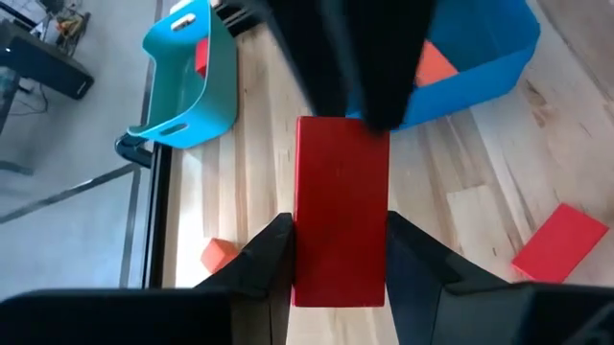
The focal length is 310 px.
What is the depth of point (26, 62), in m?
2.580
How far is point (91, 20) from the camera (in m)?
3.479
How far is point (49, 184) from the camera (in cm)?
262.1
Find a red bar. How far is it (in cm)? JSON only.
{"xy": [340, 208], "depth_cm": 9.5}
